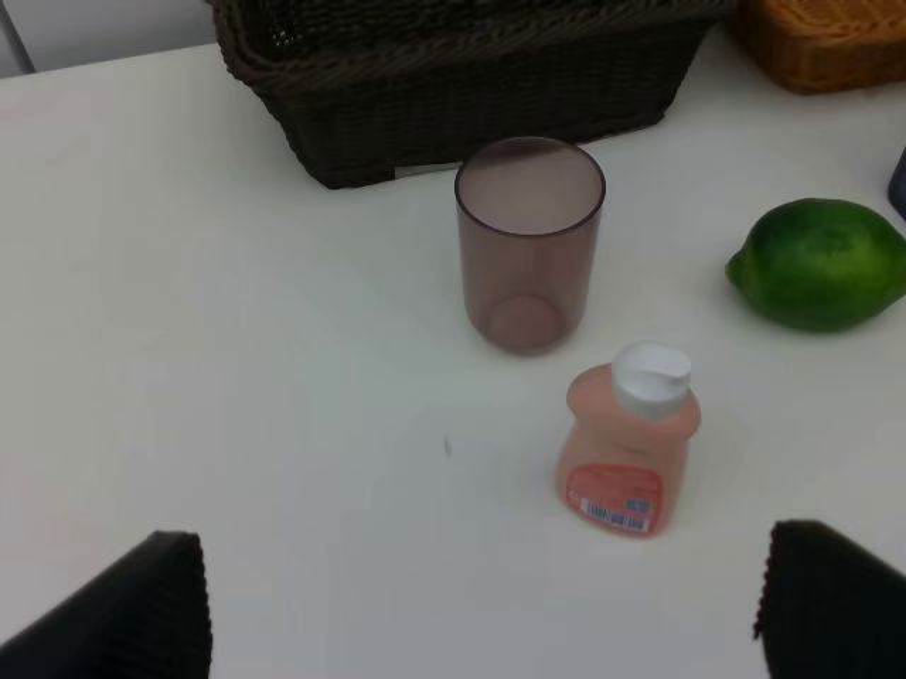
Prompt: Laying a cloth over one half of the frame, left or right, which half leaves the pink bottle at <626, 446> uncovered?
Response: left

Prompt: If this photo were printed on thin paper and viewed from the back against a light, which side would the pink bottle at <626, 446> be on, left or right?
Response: left

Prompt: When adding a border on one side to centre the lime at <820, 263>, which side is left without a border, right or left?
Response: left

